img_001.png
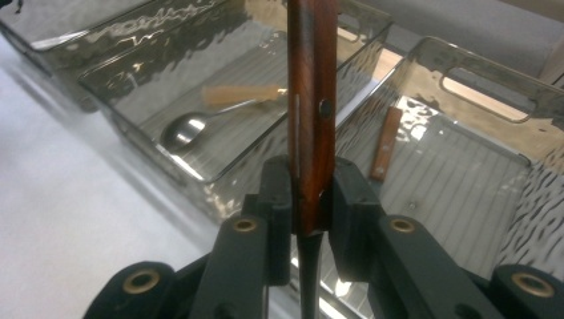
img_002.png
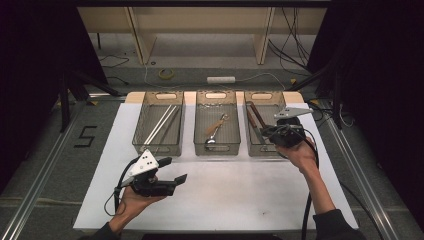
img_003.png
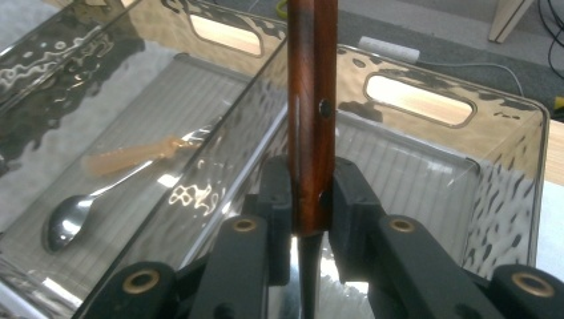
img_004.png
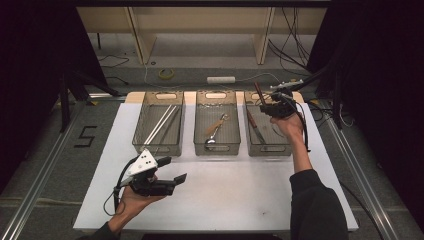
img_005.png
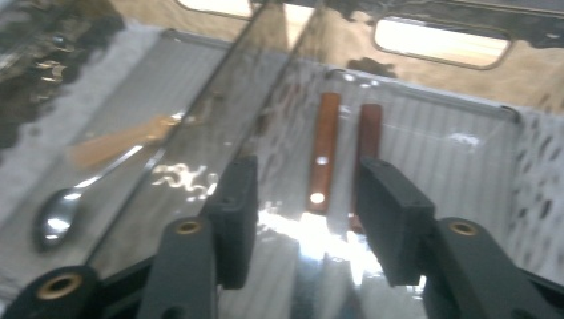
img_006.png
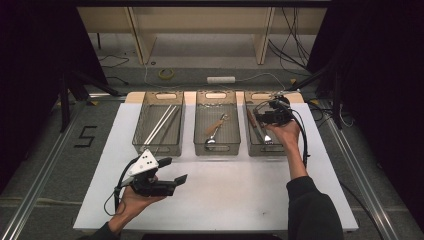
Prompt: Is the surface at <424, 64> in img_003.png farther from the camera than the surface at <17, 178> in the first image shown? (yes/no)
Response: yes

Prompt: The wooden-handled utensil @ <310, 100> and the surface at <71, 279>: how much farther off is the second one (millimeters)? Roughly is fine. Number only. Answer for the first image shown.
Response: 139

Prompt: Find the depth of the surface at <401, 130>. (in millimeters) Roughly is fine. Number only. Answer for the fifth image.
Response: 218

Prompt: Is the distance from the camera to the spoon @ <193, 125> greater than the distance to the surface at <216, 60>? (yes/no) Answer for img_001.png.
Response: no

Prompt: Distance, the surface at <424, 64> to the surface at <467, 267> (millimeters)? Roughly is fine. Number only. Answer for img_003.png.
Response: 1242

